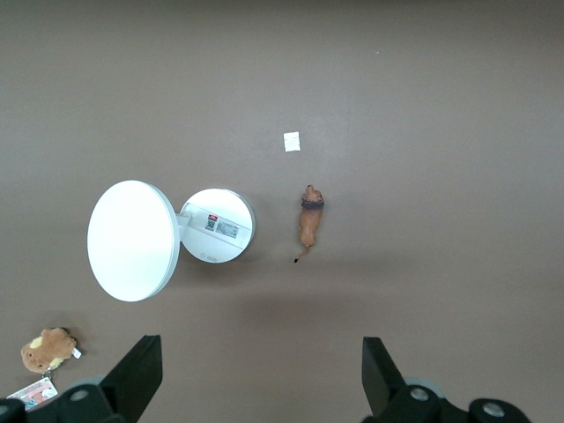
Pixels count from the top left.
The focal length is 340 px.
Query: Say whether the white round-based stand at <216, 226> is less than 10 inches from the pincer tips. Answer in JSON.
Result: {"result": false}
